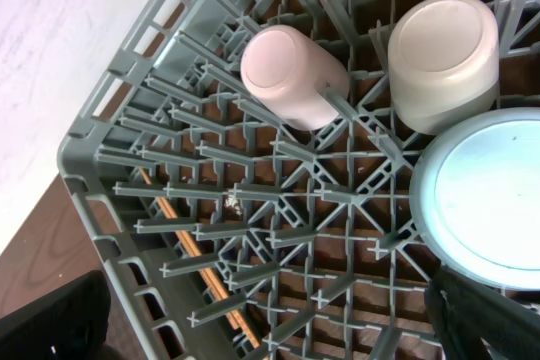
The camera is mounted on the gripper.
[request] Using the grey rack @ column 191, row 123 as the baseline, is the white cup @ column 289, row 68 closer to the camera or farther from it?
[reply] closer
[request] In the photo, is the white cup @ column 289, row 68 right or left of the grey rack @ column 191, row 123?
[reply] right
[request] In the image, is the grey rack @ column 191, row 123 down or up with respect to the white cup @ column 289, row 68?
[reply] down
